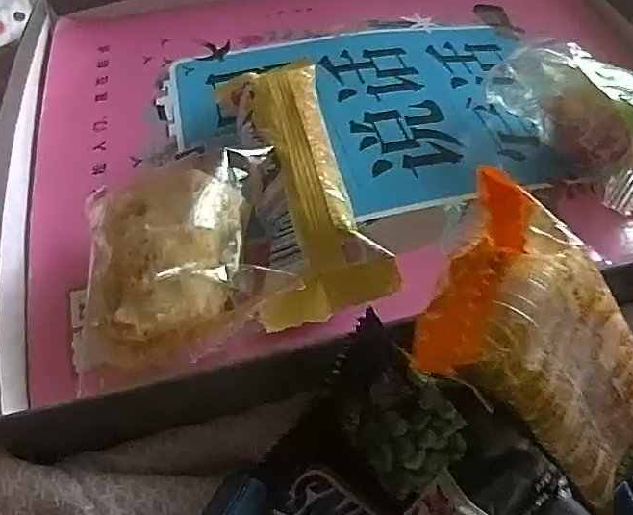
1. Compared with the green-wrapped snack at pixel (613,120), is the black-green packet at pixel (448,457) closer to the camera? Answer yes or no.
Yes
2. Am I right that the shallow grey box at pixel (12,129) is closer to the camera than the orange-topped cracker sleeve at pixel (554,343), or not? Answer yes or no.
No
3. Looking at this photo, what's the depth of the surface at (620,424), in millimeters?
122 mm
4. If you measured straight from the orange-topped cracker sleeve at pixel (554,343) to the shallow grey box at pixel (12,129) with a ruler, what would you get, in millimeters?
193 mm
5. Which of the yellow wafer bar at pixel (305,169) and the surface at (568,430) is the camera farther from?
The yellow wafer bar at pixel (305,169)
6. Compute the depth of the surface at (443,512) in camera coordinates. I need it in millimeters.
107 mm
